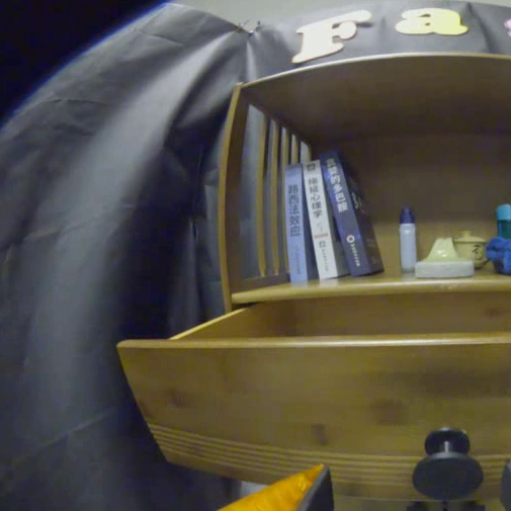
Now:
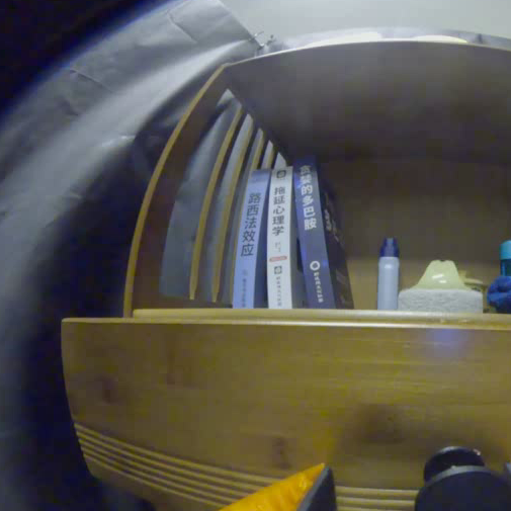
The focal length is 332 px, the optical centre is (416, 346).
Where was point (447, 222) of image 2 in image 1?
[453, 188]
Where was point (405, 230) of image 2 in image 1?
[418, 196]
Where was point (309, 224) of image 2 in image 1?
[341, 207]
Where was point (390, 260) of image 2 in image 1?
[408, 226]
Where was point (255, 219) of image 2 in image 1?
[297, 206]
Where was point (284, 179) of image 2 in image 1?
[315, 171]
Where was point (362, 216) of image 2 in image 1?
[381, 185]
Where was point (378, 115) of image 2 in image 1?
[384, 107]
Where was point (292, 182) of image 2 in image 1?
[322, 174]
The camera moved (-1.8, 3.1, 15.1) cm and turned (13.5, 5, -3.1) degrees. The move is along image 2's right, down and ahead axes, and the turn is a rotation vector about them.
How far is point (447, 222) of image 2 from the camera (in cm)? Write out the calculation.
In image 1: (453, 188)
Lens distortion: too large to triangulate
Estimated depth ≈ 56.4 cm
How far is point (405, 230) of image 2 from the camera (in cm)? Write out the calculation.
In image 1: (418, 196)
Lens distortion: too large to triangulate
Estimated depth ≈ 56.2 cm
